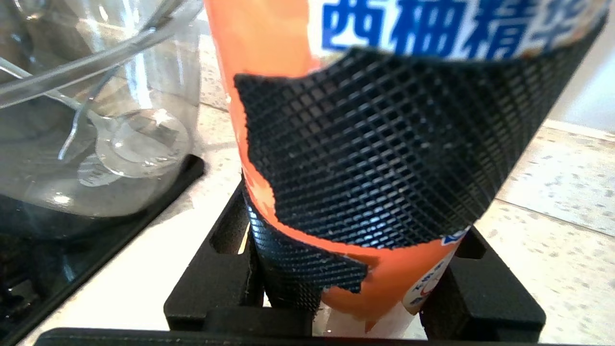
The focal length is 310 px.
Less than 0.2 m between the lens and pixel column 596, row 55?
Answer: Yep
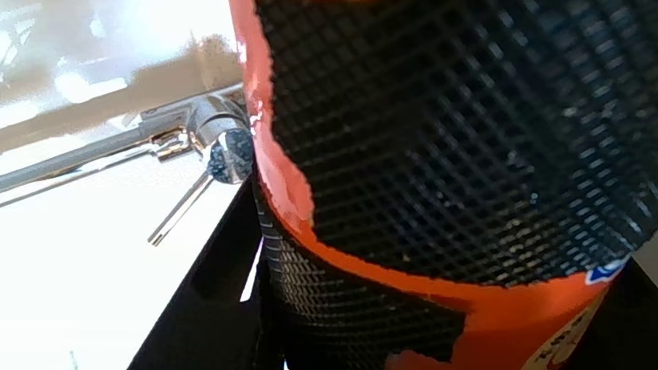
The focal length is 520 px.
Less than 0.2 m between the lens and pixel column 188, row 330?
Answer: Yep
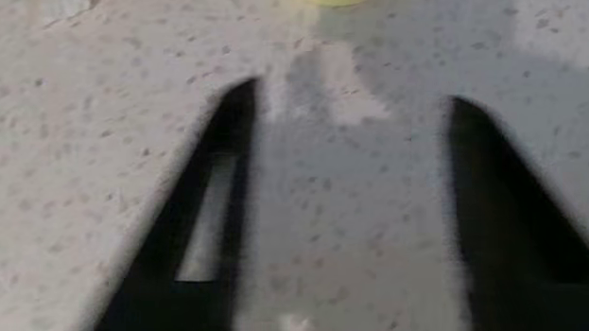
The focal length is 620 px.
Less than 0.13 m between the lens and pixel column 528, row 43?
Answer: Nope
